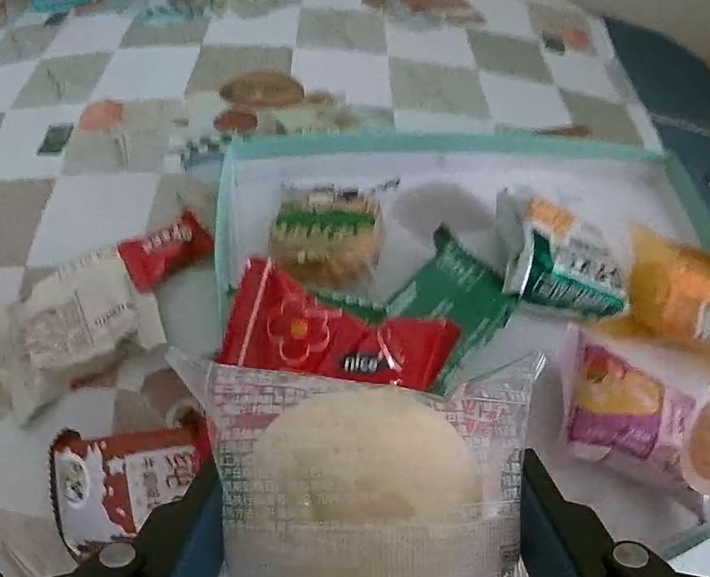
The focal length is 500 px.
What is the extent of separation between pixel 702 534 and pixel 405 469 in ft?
0.67

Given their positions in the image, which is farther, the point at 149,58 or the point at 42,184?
the point at 149,58

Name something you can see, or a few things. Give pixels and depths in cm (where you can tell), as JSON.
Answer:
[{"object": "teal-rimmed tray", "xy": [229, 194], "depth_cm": 23.3}, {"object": "clear-wrapped pale bun", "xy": [367, 479]}, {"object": "red packet", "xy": [322, 336], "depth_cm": 15.1}]

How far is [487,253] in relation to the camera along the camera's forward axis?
259 mm

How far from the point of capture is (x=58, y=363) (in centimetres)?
18.7

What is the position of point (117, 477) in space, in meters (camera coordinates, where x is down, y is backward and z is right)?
(0.069, -0.163, -0.090)

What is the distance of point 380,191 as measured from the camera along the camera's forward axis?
267 mm

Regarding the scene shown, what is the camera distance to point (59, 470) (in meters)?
0.16

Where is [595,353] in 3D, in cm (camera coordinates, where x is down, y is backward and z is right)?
(2.8, -20.7, 10.9)

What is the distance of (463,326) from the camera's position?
20.6 centimetres

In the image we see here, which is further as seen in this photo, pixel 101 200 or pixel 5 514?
pixel 101 200

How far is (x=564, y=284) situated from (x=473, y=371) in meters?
0.06

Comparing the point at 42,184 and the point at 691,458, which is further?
the point at 42,184

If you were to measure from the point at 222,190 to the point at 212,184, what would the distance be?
4.4 centimetres

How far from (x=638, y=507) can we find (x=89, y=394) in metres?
0.27

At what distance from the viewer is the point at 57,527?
153mm

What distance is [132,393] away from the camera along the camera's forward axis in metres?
0.20

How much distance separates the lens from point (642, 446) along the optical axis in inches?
7.16
